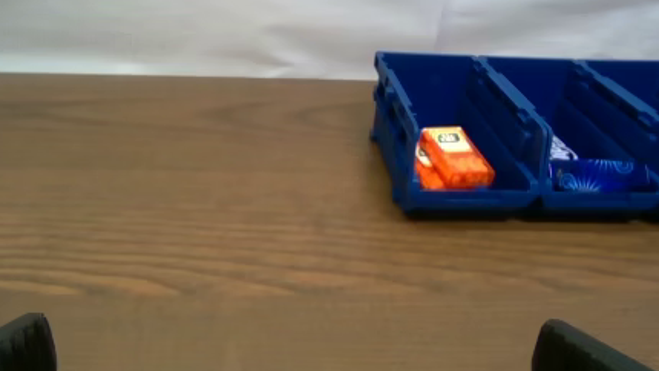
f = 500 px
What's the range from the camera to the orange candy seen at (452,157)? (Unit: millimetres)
393 mm.

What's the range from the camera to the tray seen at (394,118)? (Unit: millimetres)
413 mm.

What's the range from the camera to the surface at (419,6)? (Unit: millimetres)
569 mm.

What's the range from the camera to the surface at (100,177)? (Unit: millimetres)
408 mm.

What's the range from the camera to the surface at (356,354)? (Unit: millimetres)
291 mm.

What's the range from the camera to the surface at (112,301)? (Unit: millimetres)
303 mm.

